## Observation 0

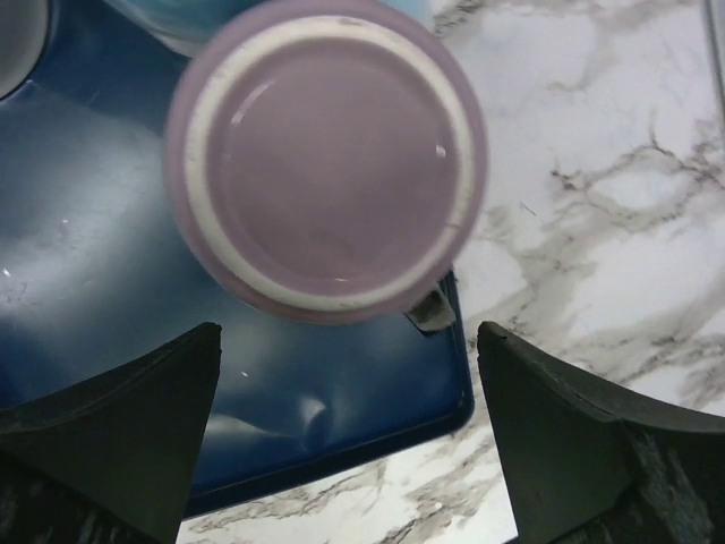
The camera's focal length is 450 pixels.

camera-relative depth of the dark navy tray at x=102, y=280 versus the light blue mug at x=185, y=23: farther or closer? farther
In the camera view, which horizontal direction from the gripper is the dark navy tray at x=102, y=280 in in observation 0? left
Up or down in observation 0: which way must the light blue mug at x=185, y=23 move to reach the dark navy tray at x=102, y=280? down
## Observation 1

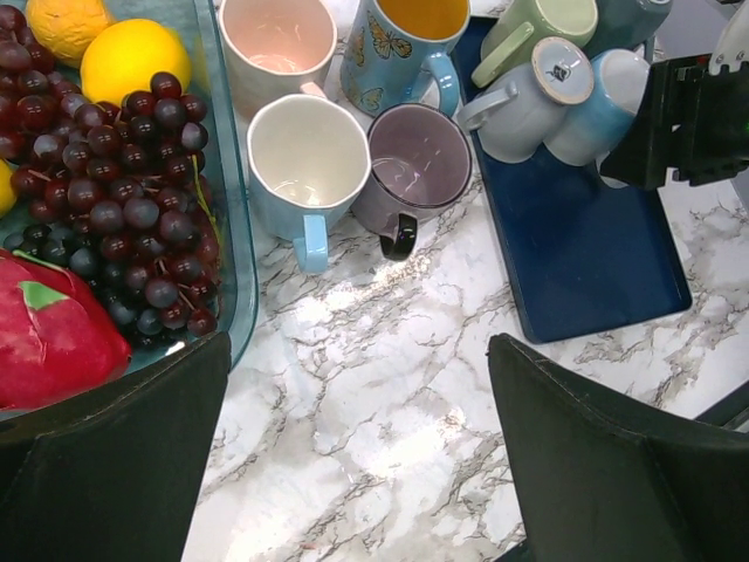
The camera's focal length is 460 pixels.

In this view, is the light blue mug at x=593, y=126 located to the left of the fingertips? No
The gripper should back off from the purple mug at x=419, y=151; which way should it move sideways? left
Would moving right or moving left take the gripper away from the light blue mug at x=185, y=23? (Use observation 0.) right
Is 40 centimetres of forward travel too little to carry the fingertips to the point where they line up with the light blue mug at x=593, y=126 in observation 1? No
